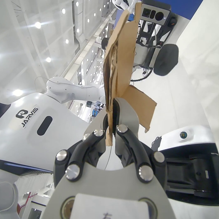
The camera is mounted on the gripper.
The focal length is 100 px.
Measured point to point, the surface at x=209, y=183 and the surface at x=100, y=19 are nine hundred one centimetres apart.
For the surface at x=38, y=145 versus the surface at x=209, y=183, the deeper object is the surface at x=209, y=183.
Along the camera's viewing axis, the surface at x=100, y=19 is six hundred fifty-one centimetres out.
